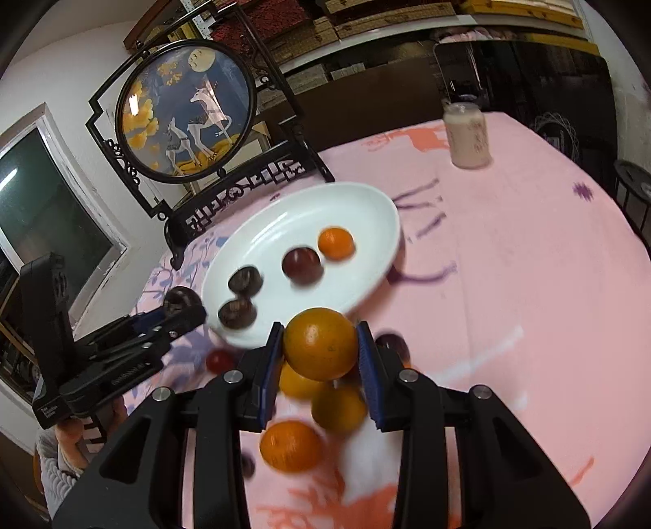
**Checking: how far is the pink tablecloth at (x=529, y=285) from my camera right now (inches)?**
6.2 in

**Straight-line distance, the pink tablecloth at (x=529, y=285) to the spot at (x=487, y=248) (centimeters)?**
5.9 cm

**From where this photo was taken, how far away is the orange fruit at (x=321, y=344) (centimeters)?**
10.5 cm

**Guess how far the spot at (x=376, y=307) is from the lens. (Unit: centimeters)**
22.2 cm

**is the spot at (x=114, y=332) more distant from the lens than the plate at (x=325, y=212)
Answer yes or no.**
No

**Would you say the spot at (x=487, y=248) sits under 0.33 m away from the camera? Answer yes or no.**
Yes

